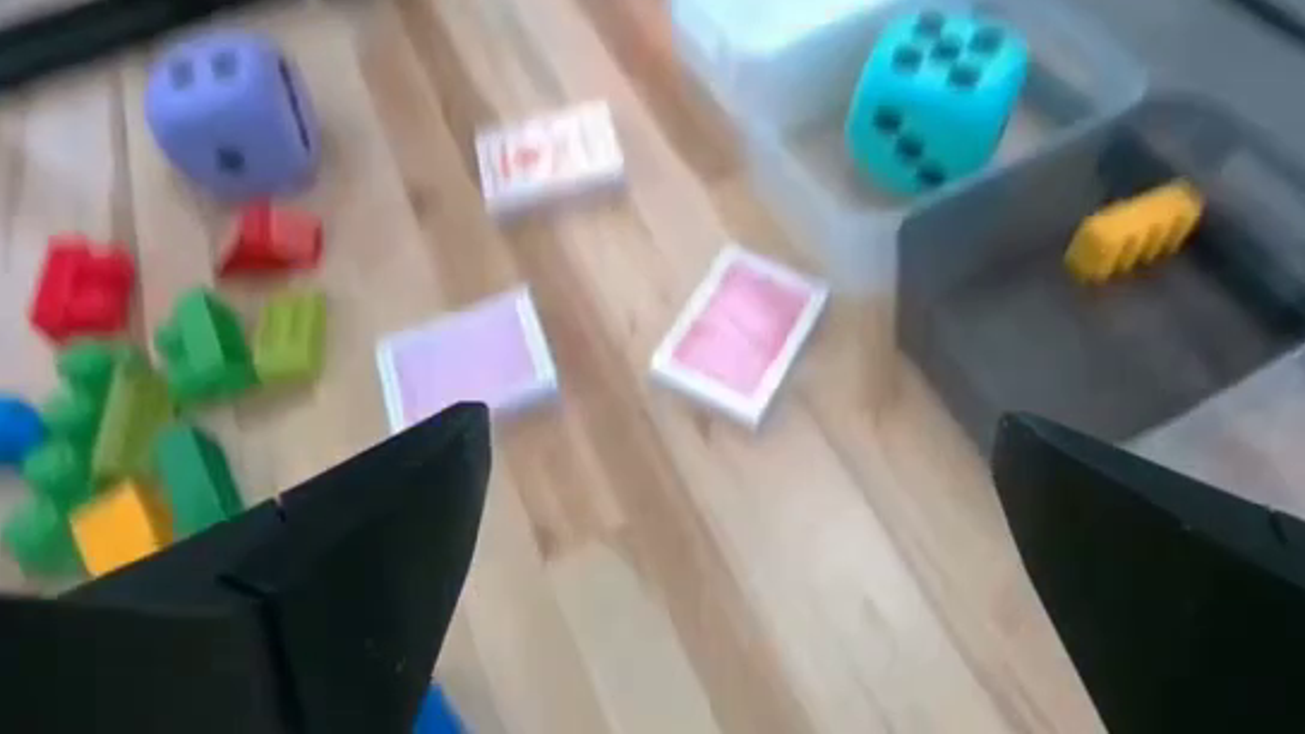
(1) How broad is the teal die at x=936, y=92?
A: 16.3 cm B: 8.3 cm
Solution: B: 8.3 cm
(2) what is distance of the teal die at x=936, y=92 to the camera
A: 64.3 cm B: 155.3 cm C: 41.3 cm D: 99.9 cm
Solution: C: 41.3 cm
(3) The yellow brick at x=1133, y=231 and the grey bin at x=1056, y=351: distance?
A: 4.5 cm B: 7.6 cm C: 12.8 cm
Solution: B: 7.6 cm
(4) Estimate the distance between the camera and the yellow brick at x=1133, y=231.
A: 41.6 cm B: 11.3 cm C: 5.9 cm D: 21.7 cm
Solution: A: 41.6 cm
